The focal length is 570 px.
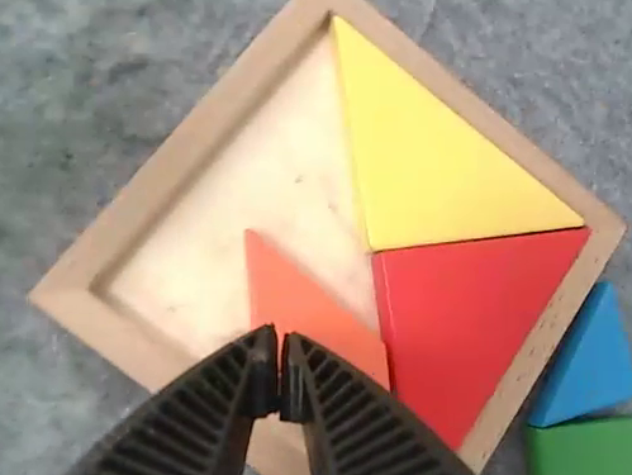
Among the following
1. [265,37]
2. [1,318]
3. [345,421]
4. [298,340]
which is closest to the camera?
[345,421]

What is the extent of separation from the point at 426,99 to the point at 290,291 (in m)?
0.072

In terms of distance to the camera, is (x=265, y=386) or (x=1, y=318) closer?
(x=265, y=386)

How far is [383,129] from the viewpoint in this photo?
17.3 cm

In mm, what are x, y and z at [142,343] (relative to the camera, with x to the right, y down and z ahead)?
(-46, 28, 151)

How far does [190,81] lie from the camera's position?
0.167 metres

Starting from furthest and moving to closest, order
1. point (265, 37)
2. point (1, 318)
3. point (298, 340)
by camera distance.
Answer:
point (265, 37) > point (1, 318) > point (298, 340)

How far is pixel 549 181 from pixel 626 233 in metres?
0.035

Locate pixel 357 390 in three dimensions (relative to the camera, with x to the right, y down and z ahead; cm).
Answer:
(0.8, 2.9, 10.9)

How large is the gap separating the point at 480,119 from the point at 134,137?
0.104 m

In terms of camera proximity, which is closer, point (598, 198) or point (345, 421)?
point (345, 421)

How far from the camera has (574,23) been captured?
20.0 cm

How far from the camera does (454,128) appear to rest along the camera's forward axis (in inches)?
6.93

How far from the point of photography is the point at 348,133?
173mm

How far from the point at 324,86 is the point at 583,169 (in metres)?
0.089

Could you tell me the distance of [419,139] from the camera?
0.174 m

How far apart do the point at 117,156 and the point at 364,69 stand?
7.7 cm

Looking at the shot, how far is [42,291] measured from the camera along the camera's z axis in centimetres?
14.7

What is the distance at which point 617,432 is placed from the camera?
16.9 centimetres

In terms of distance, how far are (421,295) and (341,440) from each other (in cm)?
7.4

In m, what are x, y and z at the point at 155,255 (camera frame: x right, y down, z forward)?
(-0.044, 0.005, 0.157)

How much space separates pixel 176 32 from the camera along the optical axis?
169mm

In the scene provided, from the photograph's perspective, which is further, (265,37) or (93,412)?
(265,37)
